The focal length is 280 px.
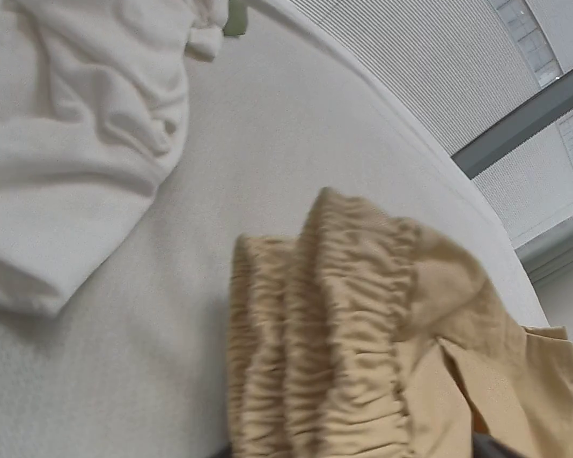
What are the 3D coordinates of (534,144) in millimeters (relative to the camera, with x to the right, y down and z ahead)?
(1125, -485, 995)

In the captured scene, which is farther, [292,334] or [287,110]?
[287,110]

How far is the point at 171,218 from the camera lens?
0.099 meters

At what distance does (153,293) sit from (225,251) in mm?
31

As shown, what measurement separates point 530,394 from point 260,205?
0.821ft

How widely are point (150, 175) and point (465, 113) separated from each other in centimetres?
141.5

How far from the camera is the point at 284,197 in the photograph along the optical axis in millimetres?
143

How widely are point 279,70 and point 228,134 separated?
0.151 metres

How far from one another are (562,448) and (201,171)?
1.040 feet

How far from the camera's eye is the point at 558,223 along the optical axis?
117.8 cm

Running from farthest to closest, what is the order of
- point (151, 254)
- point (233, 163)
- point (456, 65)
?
point (456, 65) → point (233, 163) → point (151, 254)

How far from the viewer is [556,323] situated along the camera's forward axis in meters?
1.134

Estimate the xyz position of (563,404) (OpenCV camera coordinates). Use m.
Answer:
(0.229, 0.139, 0.124)

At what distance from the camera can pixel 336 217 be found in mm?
76

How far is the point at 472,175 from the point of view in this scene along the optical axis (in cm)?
115.5

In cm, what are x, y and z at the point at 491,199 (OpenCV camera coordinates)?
(105.9, -21.2, 123.1)

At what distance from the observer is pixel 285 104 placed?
0.217 metres

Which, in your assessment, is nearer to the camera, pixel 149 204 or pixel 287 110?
pixel 149 204

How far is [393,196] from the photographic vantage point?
0.242 metres

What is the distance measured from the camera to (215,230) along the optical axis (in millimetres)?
107

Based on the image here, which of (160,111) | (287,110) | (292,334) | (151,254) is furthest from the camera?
(287,110)

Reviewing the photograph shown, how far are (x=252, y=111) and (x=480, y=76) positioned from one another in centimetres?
130.4

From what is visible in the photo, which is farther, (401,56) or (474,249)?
(401,56)
